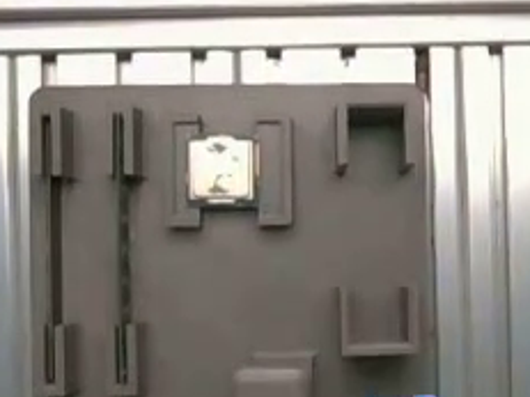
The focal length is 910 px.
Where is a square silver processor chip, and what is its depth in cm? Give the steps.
Location: (223, 161)
Endpoints: (222, 136), (222, 205)
Size in pixels = 205 - 136 = 69 px
Physical size ≈ 3.5 cm
Depth = focal length · physical size / size in pixels = 910 · 3.5 / 69 = 46.2 cm
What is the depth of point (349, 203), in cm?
48.0
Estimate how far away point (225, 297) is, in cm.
47.5
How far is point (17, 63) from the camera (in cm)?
48.1
